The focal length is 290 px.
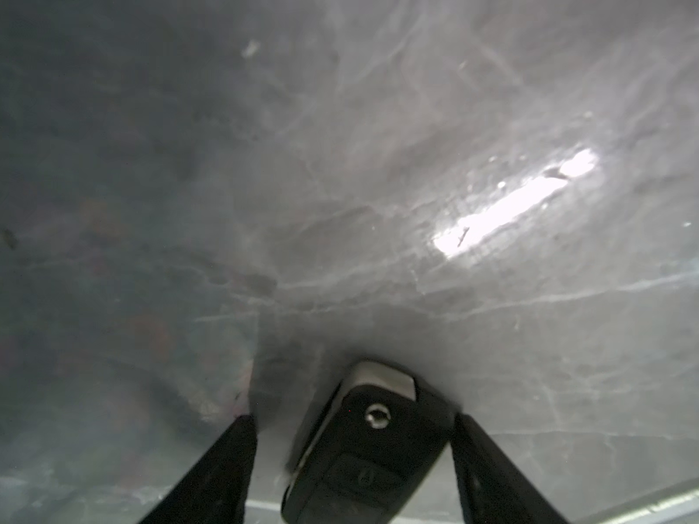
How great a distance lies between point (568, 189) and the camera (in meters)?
0.069

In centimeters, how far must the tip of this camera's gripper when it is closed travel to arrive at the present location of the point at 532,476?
6.6

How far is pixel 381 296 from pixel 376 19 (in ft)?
0.196

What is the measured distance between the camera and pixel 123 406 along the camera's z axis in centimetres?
10.0

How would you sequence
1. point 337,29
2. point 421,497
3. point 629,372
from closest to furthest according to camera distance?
point 337,29
point 629,372
point 421,497

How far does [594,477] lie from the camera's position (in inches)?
3.92

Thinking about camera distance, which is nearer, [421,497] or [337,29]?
[337,29]

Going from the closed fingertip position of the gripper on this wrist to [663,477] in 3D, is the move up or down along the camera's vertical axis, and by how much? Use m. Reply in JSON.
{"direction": "down", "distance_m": 0.019}

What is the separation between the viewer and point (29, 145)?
2.89 inches

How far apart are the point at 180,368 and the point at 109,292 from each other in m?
0.029

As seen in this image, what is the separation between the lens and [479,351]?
0.085 meters

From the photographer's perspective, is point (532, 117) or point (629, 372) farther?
point (629, 372)

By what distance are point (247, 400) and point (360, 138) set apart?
0.083 metres

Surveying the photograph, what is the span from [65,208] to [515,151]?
0.371ft

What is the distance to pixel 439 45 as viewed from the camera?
0.061 m

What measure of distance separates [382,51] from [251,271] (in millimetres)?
59

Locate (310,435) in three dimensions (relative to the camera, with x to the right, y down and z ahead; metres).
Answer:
(-0.013, 0.055, 0.098)

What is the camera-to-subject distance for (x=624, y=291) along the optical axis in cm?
7.7

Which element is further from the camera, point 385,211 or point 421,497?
point 421,497

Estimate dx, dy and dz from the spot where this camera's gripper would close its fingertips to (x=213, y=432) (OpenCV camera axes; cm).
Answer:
(-5.0, 0.4, 0.7)

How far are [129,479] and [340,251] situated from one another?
118 mm

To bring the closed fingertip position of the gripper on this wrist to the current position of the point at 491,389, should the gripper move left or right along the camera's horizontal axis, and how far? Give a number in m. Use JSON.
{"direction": "right", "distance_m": 0.041}

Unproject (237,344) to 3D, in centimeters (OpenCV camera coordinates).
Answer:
(-3.4, 2.3, 8.9)

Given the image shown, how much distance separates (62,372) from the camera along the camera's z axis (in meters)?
0.097

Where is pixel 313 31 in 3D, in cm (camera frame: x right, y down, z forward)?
(-0.7, -4.5, 6.2)

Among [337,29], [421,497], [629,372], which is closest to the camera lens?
[337,29]

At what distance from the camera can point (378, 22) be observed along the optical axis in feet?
0.199
